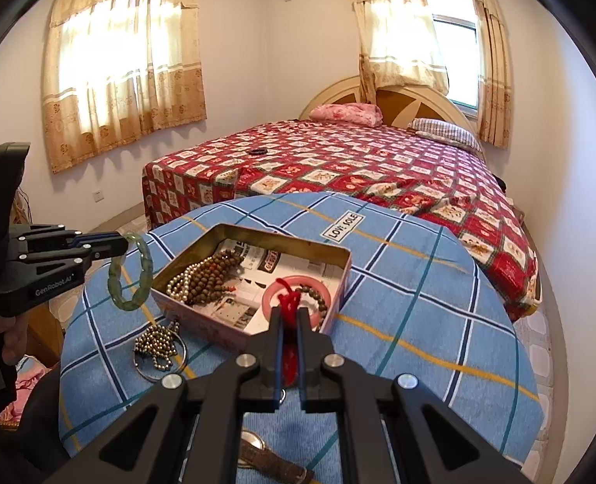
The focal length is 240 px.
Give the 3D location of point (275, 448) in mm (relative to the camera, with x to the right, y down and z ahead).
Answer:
(-16, 163, 135)

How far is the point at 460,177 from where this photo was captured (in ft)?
2.469

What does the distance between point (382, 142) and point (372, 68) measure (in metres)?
1.276

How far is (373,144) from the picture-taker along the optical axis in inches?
44.17

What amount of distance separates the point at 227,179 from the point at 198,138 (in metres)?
1.771

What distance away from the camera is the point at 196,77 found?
1680 mm

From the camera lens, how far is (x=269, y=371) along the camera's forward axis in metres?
0.069

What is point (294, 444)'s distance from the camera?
0.453 feet

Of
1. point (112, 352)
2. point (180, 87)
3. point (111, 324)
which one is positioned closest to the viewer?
point (112, 352)

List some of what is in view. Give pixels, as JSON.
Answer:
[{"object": "red knotted cord", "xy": [288, 300]}, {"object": "metal ball chain", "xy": [158, 345]}, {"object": "thin hoop", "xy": [184, 363]}]

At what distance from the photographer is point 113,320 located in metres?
0.222

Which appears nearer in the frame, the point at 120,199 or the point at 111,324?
the point at 111,324

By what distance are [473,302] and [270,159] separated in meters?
0.741

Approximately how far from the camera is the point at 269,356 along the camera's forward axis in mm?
76

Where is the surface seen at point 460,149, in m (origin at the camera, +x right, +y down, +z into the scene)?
(1.252, -0.720, 1.412)

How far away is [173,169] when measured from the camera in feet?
2.795

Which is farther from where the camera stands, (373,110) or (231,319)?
(373,110)

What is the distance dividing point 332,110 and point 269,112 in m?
1.155
